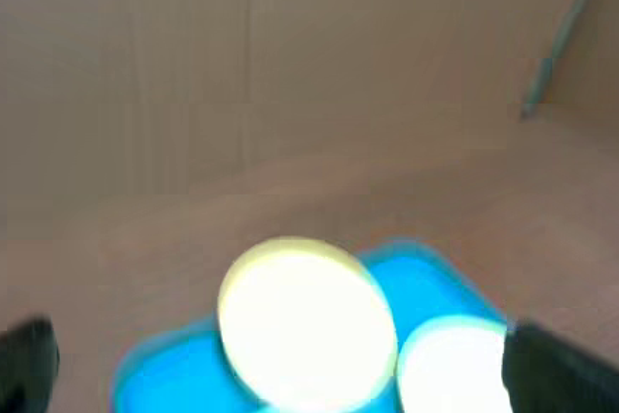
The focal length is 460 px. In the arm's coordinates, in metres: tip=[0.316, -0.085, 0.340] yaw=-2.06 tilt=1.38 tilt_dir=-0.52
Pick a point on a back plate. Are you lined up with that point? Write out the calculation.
Back plate: at (308, 321)
Where the gripper would land if it went straight down: below the picture
Offset right in the picture ≈ 0.074 m
Offset up in the picture ≈ 0.253 m
Picture right, in the arm's axes = (cos(yaw), sin(yaw)) = (cos(-2.06), sin(-2.06)) = (-0.470, -0.883)
Picture up, in the arm's axes = (-sin(yaw), cos(yaw)) = (0.883, -0.470)
Move = offset right * picture right + offset up * picture up = 0.074 * (-0.470, -0.883) + 0.253 * (0.883, -0.470) = (0.189, -0.184) m
Goal = tip + move = (0.316, -0.085) + (0.189, -0.184) = (0.505, -0.269) m
Length of the move = sqrt(0.189^2 + (-0.184)^2) = 0.264 m
Lined up (within 0.02 m)? 0.264 >= 0.02, so no
